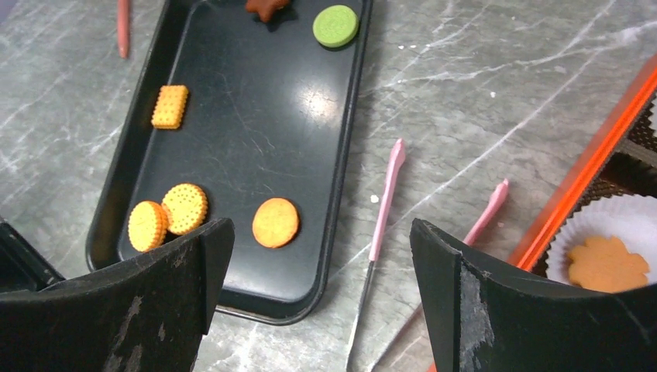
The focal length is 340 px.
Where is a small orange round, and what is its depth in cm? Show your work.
Pixel: (274, 226)
Edges: (261, 243), (290, 202)
Apparent size = √((290 - 261)² + (243 - 202)²) = 50 px
Real size ≈ 4.3 cm
Depth = focal length × real size / apparent size = 340 × 4.3 / 50 = 29.2 cm
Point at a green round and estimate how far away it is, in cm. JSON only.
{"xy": [336, 19], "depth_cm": 32.7}
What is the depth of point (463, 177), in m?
0.267
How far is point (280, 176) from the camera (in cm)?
30.9
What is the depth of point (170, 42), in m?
0.377
